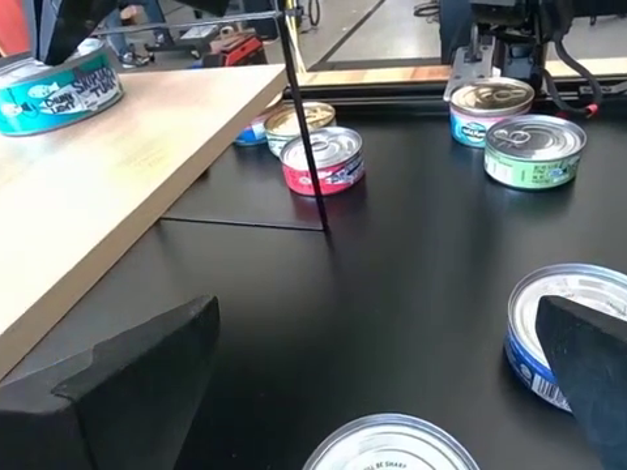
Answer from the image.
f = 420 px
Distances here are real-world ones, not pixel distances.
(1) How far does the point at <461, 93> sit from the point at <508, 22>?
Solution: My estimate is 8.2 cm.
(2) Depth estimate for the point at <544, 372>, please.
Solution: 21.8 cm from the camera.
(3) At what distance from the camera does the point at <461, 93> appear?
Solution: It's 46.7 cm away.
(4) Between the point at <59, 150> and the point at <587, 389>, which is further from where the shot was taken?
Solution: It's the point at <59, 150>.
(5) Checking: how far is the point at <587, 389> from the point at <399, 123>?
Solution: Around 47.4 cm, point to point.
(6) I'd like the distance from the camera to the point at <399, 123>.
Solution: 52.3 cm or so.
